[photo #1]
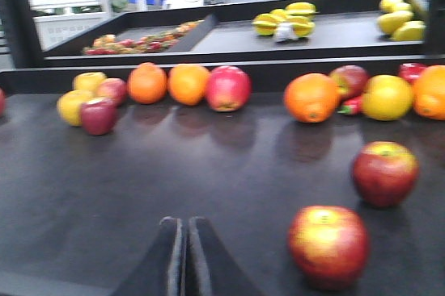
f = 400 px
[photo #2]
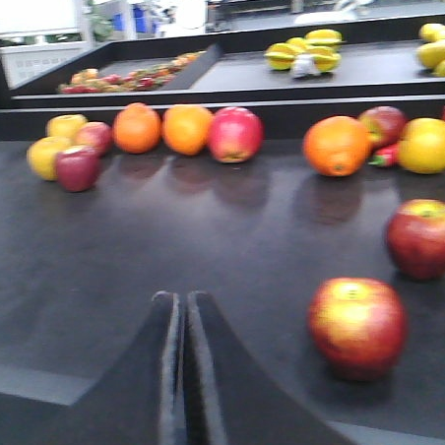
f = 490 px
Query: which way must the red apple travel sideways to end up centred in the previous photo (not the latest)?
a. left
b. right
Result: a
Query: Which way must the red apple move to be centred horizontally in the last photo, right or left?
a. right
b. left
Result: b
